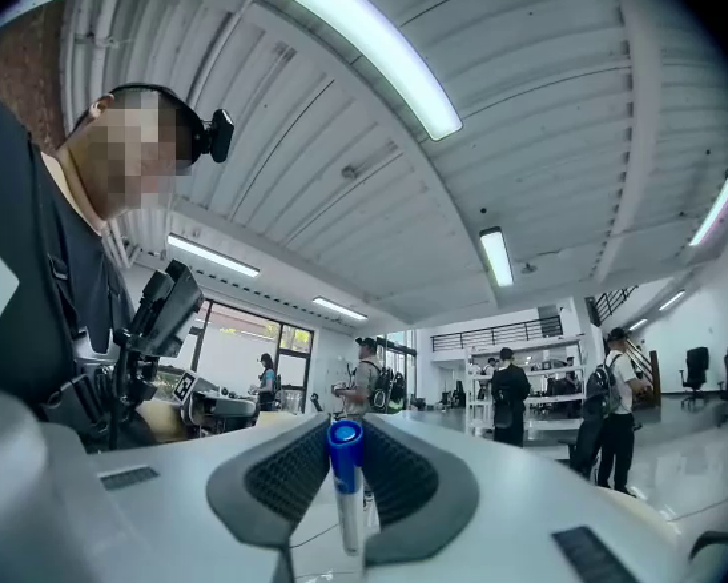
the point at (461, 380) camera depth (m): 5.770
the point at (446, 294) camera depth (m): 3.497
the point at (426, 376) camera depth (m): 5.841
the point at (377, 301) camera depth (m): 3.780
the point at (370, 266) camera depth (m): 2.873
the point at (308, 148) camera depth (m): 1.388
